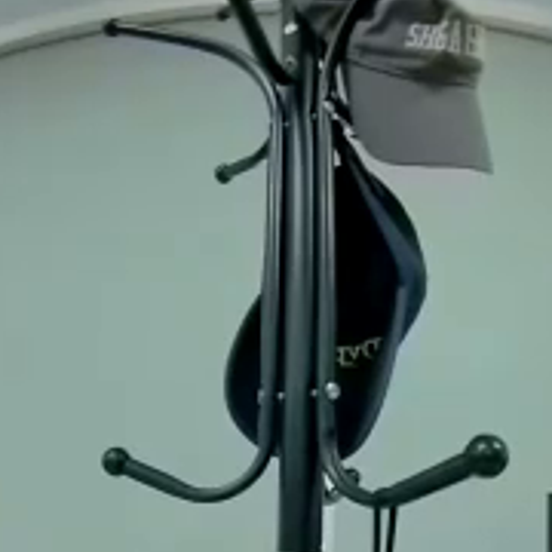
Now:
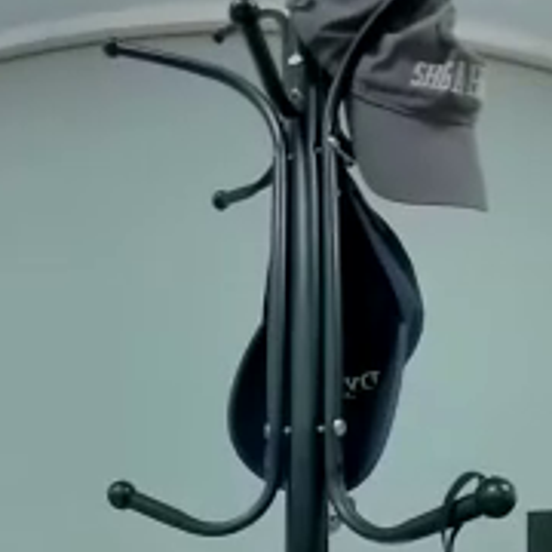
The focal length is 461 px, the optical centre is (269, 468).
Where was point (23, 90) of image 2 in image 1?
[40, 79]
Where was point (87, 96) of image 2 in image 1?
[98, 82]
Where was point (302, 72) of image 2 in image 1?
[297, 40]
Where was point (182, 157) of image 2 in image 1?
[189, 140]
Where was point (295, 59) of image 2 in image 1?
[291, 28]
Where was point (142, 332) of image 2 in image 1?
[160, 314]
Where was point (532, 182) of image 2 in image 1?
out of view
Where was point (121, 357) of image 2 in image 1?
[139, 339]
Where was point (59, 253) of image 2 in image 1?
[78, 238]
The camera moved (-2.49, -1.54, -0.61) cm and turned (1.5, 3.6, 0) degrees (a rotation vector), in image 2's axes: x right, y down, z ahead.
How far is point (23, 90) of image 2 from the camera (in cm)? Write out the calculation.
Match in image 1: (40, 79)
Lens distortion: too large to triangulate
Estimated depth ≈ 114.5 cm
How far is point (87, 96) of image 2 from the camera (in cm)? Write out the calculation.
Match in image 1: (98, 82)
Lens distortion: too large to triangulate
Estimated depth ≈ 113.9 cm
